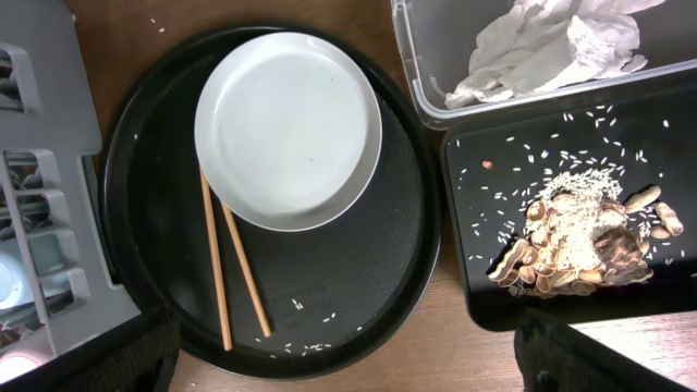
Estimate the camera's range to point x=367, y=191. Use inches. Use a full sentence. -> From where the picture was taken, point x=367, y=191 is about 13.8 in away.
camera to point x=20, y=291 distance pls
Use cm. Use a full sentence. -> The camera is separated from point x=20, y=291 by 31.7 cm.
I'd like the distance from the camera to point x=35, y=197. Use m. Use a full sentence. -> The depth of point x=35, y=197 is 0.329 m.
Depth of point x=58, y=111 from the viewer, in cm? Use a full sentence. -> In camera coordinates, point x=58, y=111 has a depth of 35.3 cm.
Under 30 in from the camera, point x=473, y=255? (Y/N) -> Y
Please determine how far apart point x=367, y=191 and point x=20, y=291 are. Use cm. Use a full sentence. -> The actual distance between point x=367, y=191 and point x=20, y=291 is close to 33.0 cm.
